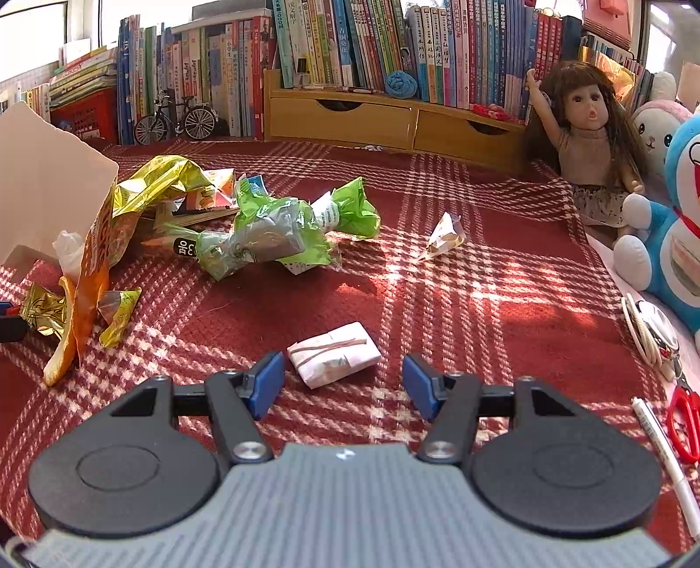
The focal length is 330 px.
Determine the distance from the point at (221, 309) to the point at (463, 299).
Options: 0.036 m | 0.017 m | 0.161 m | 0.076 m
0.161 m
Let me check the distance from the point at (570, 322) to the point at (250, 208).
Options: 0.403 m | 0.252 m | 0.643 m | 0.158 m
0.252 m
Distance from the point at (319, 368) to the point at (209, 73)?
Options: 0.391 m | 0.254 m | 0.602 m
0.602 m
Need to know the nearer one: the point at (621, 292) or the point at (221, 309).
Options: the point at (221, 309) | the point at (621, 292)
the point at (221, 309)
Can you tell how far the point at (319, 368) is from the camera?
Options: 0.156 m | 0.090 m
0.156 m
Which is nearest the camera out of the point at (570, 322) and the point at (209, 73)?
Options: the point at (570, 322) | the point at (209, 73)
the point at (570, 322)
